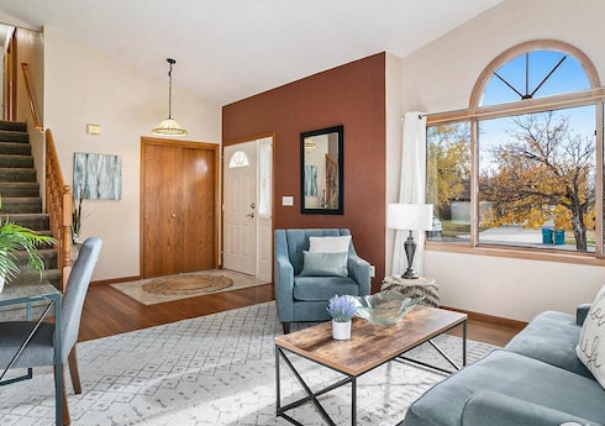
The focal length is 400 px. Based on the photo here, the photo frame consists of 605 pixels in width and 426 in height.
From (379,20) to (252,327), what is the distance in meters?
3.13

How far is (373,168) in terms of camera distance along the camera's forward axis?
172 inches

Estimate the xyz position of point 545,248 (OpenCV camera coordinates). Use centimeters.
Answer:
(221, 33, 357)

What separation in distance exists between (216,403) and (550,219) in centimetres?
321

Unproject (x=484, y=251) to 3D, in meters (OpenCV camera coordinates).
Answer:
(1.79, 0.38, 3.86)

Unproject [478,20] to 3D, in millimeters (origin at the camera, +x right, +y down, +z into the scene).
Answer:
(1721, -1882, 3885)

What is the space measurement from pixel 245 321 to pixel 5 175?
381cm

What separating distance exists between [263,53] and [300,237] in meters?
2.33

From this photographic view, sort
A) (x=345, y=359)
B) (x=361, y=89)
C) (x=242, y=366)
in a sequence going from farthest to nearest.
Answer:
1. (x=361, y=89)
2. (x=242, y=366)
3. (x=345, y=359)

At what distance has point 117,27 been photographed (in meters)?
4.73

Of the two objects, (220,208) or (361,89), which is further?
(220,208)

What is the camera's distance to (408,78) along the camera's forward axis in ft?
14.5

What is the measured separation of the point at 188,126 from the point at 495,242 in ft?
15.5

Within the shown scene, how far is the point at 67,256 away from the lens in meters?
3.88

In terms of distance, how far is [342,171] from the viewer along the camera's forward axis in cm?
469

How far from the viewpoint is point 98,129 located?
539cm

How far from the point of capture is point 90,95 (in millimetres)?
5347

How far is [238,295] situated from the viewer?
4826mm

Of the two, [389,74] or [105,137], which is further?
[105,137]

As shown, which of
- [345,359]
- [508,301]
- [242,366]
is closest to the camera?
[345,359]

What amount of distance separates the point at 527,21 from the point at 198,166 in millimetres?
4860

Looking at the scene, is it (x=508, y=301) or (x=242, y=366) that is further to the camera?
(x=508, y=301)

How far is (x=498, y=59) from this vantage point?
12.4 ft
